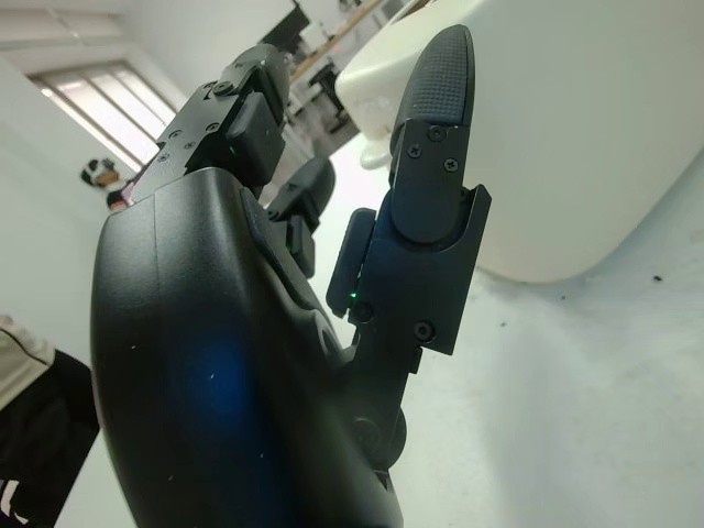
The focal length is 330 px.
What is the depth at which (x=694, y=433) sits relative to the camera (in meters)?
0.108
